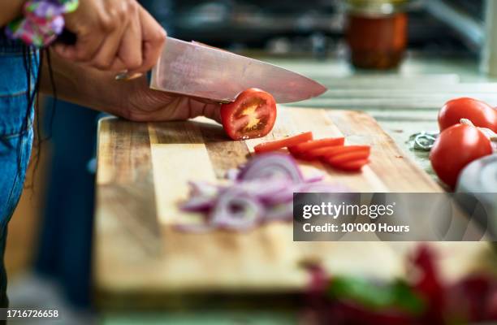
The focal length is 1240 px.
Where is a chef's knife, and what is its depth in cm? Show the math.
Location: (225, 75)
Opposite edges: (157, 65), (326, 89)
Size in pixels = √((326 - 157)² + (89 - 65)²) = 171 px
Real size ≈ 20.0 cm
Distance = focal length × real size / size in pixels = 1240 × 20.0 / 171 = 145.0 cm
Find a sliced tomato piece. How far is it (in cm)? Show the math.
Location: (316, 145)
Opposite edges: (289, 149), (344, 139)
Size in pixels = √((344 - 289)² + (149 - 139)²) = 56 px
Real size ≈ 6.2 cm
Distance = focal length × real size / size in pixels = 1240 × 6.2 / 56 = 137.3 cm
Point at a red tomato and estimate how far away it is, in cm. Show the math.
Location: (457, 151)
Opposite edges: (435, 171), (481, 131)
Size in pixels = √((481 - 435)² + (171 - 131)²) = 61 px
Real size ≈ 6.4 cm
Distance = focal length × real size / size in pixels = 1240 × 6.4 / 61 = 130.1 cm
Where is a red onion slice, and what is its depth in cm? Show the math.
Location: (271, 168)
Opposite edges: (239, 171), (298, 167)
Size in pixels = √((298 - 239)² + (171 - 167)²) = 59 px
Real size ≈ 5.8 cm
Distance = focal length × real size / size in pixels = 1240 × 5.8 / 59 = 121.9 cm
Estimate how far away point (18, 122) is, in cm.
138.7
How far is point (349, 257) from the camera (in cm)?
111.9
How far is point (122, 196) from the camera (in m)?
1.220
